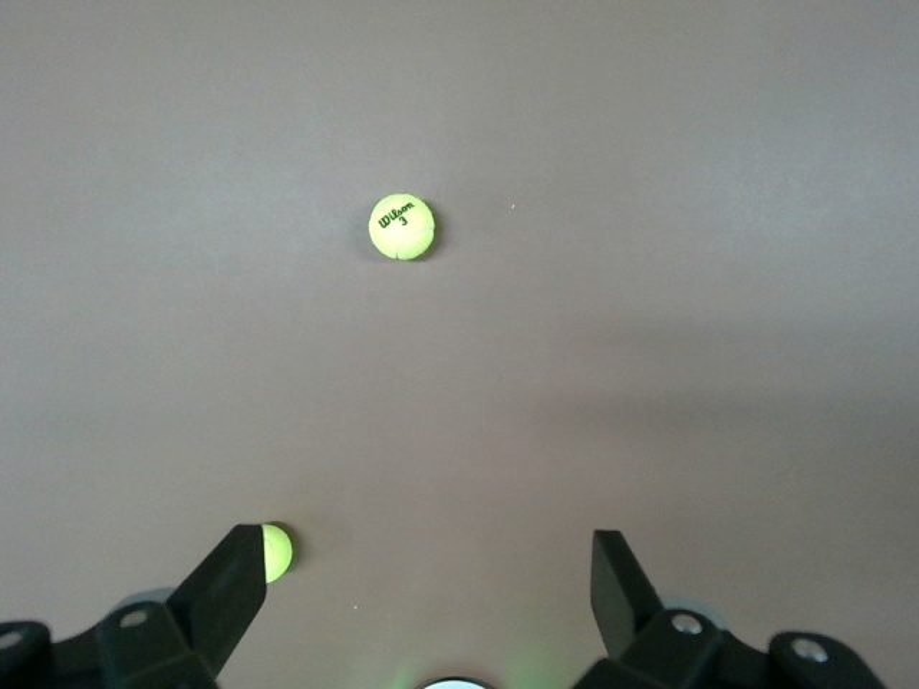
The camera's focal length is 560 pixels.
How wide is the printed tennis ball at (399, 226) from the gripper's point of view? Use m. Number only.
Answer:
0.067
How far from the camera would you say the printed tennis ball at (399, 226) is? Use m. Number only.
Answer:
0.571
